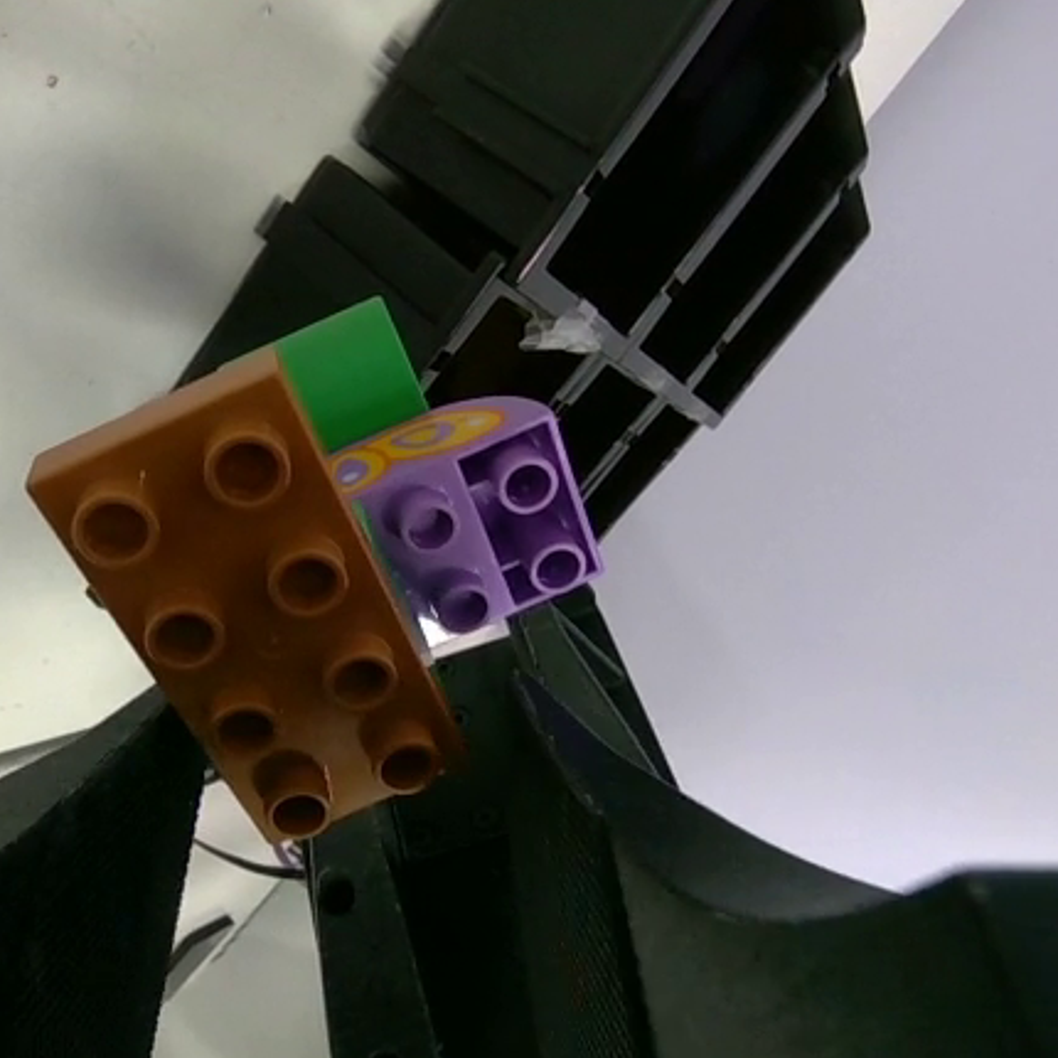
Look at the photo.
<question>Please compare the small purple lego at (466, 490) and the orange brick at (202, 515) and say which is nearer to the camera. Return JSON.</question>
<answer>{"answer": "orange brick"}</answer>
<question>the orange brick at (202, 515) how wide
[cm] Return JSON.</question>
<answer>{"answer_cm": 2.9}</answer>
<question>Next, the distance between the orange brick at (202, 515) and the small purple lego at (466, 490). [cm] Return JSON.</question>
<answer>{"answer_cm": 4.8}</answer>
